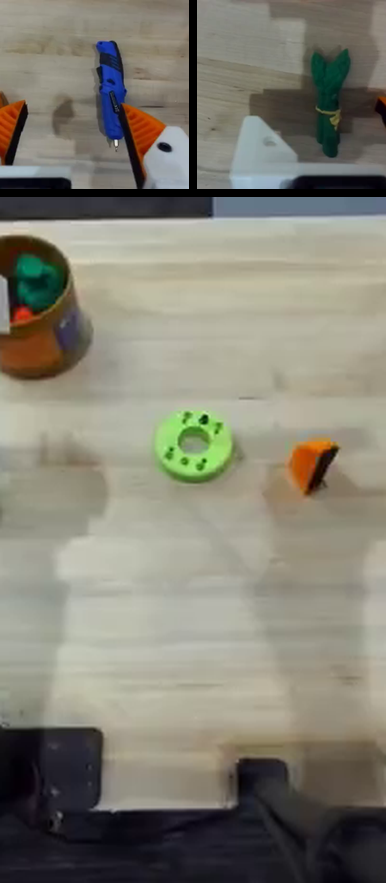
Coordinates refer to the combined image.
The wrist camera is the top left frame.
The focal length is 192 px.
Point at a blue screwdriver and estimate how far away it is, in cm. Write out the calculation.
Position in the image: (111, 90)
Edge pixels: (107, 41), (117, 140)
Size in the image = sqrt((117 - 107)**2 + (140 - 41)**2) = 100 px
Actual size ~ 20.1 cm
Distance = focal length * actual size / size in the image = 192 * 20.1 / 100 = 38.6 cm
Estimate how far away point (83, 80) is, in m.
0.426
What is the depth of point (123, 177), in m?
0.404
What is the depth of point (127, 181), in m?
0.403
